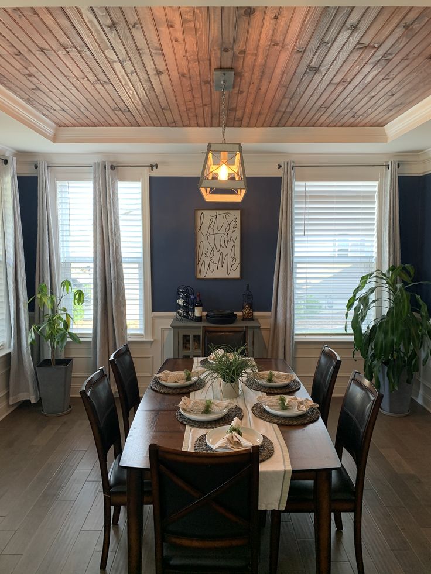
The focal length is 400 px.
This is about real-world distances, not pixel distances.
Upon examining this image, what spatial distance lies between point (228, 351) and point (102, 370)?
144 centimetres

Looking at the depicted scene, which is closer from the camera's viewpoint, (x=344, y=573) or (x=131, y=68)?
(x=344, y=573)

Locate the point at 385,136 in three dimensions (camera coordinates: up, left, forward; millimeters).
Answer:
(1395, -1577, 3748)

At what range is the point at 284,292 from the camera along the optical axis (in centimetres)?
421

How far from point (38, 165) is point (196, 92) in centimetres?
216

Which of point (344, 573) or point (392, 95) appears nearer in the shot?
point (344, 573)

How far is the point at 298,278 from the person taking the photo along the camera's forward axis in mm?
4410

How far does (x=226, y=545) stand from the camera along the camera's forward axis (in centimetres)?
150

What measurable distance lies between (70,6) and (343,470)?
250cm

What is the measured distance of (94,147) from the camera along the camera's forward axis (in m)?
3.93

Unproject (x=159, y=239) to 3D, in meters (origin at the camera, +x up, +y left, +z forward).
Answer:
(0.52, 0.60, 4.35)

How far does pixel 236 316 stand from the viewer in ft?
13.6

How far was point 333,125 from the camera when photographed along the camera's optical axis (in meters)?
3.70

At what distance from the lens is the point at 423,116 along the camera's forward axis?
307 cm

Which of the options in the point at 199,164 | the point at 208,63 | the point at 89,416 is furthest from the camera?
the point at 199,164

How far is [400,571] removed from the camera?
2020 mm

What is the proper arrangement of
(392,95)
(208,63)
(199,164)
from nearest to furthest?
(208,63) → (392,95) → (199,164)

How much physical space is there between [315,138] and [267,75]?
4.72ft

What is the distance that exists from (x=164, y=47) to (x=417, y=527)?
3037mm

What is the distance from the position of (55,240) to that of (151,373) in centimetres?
177

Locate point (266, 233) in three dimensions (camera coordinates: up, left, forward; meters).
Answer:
(0.57, -0.55, 4.34)

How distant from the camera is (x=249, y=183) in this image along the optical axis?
4277 mm

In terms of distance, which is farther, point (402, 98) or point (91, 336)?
point (91, 336)
